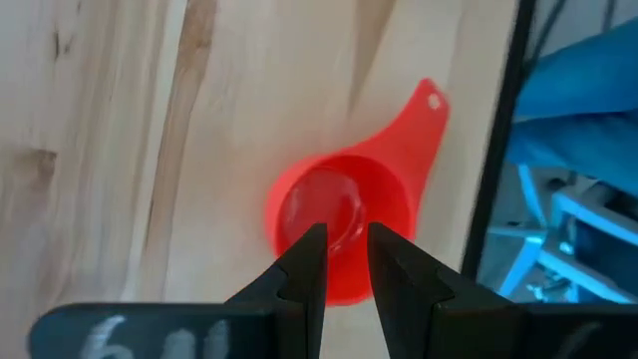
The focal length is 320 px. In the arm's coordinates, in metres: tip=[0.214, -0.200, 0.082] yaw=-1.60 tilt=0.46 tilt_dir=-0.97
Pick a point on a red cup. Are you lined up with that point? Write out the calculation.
Red cup: pixel (344, 224)
Where the gripper would land: (286, 204)
Gap right in the image ≈ 0.043 m
Gap up in the image ≈ -0.017 m
Image right, in the arm's axes = (cos(yaw), sin(yaw)) = (cos(-1.60), sin(-1.60)) = (-0.029, -1.000)
Image up, in the arm's axes = (-sin(yaw), cos(yaw)) = (1.000, -0.029)
Move = gap right × image right + gap up × image up = 0.043 × (-0.029, -1.000) + (-0.017) × (1.000, -0.029) = (-0.018, -0.043) m
Target = tip + move = (0.214, -0.200) + (-0.018, -0.043) = (0.196, -0.243) m
Length of the move = √((-0.018)² + (-0.043)²) = 0.047 m
Lined up (within 0.02 m)? 0.047 ≥ 0.02, so no
